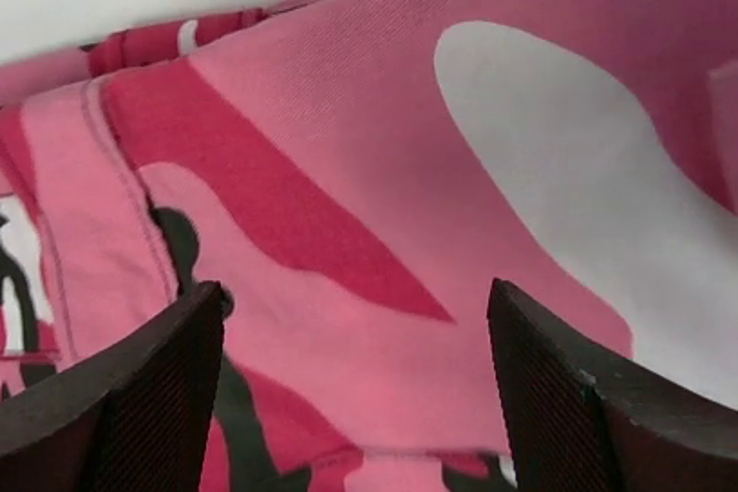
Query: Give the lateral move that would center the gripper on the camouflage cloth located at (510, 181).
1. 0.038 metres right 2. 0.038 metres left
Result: 1
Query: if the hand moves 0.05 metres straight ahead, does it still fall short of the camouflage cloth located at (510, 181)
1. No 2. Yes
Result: 1
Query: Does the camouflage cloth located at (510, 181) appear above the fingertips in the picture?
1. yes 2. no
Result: 1
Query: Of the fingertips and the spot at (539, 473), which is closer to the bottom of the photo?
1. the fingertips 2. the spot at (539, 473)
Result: 2
